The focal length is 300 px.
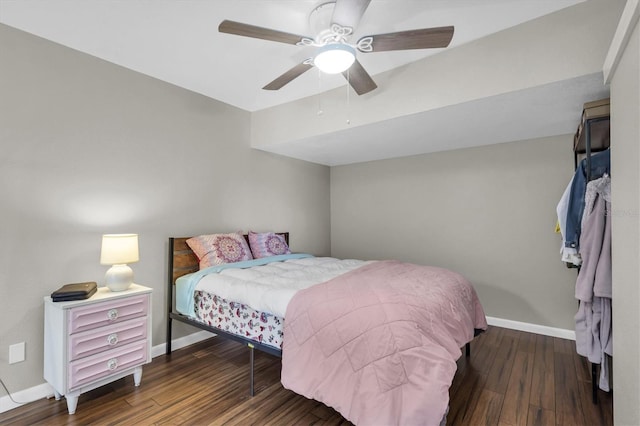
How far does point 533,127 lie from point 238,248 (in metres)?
3.27

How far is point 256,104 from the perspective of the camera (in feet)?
11.7

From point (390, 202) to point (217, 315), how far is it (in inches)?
117

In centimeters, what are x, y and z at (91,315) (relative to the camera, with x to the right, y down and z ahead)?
(-158, 71, 205)

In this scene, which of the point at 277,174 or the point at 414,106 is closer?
the point at 414,106

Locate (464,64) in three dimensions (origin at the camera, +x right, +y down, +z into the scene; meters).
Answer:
(1.14, -1.17, 2.33)

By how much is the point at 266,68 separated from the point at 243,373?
8.73 feet

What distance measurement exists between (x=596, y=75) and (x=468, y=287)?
1754 millimetres

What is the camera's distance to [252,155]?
385cm

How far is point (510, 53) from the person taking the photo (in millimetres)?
2143

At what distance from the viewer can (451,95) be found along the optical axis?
2.40m

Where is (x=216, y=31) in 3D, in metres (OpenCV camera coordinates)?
(-0.77, -1.34, 2.19)

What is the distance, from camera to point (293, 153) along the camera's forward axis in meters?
4.21

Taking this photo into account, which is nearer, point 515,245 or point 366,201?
point 515,245

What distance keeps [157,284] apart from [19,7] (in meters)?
2.28

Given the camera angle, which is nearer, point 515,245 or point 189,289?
point 189,289

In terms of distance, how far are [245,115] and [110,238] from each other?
7.15 ft

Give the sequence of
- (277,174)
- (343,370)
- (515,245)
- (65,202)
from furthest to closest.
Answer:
1. (277,174)
2. (515,245)
3. (65,202)
4. (343,370)

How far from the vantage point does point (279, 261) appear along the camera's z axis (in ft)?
10.8

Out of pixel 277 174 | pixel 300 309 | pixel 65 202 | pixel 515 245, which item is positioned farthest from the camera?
pixel 277 174

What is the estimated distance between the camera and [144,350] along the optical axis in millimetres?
2305

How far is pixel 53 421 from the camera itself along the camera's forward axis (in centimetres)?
189

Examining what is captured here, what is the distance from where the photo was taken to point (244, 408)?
200 cm
